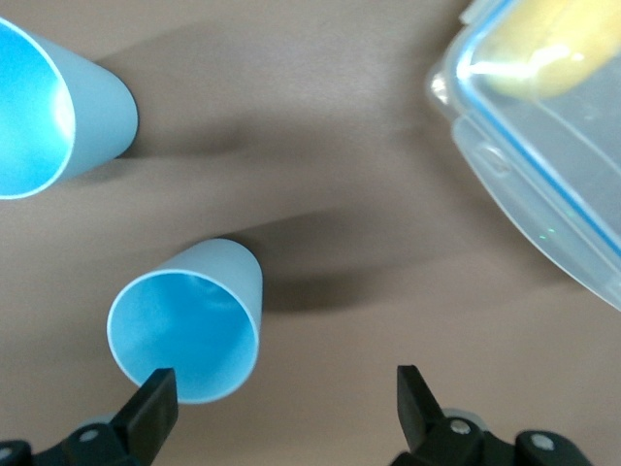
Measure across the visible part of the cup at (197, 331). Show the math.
Physical size ≈ 7.7 cm
Edge pixels: (160, 265), (232, 391)
Apparent size = √((232 − 160)² + (391 − 265)²) = 145 px
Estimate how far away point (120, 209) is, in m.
0.255
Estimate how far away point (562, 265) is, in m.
0.214
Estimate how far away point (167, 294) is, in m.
0.247
